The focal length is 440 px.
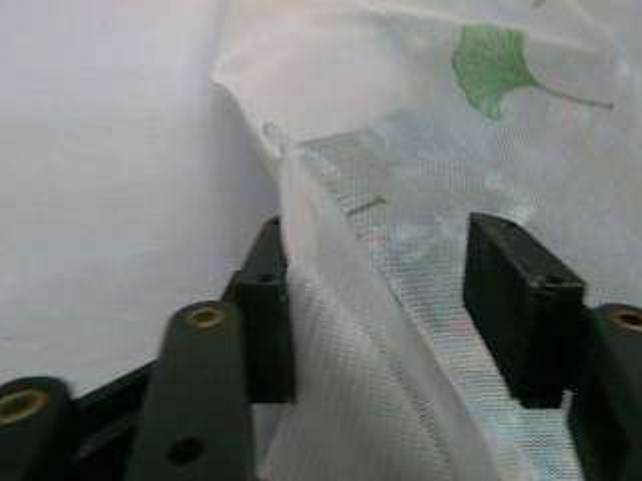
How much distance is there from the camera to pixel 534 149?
0.20m

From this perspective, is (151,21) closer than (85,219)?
No

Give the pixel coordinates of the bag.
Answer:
(352, 331)

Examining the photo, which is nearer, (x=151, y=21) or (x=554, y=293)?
(x=554, y=293)

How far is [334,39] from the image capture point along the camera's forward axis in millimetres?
183

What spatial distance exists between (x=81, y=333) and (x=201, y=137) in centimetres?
7.6

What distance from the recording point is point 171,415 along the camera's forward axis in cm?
5.3

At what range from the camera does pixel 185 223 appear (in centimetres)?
14.4

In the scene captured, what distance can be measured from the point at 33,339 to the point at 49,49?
10.4 cm

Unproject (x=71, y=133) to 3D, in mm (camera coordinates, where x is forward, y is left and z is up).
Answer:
(147, 82, 35)

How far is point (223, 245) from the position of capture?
0.14m

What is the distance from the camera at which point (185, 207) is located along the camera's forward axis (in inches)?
5.77

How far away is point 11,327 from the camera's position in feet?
0.39

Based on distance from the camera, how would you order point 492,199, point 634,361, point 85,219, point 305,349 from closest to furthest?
point 634,361
point 305,349
point 85,219
point 492,199

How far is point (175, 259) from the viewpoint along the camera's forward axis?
0.14 meters

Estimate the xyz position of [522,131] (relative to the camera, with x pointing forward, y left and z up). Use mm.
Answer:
(196, -93, 51)

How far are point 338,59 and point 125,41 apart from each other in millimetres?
82

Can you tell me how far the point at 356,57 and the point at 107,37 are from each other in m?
0.10
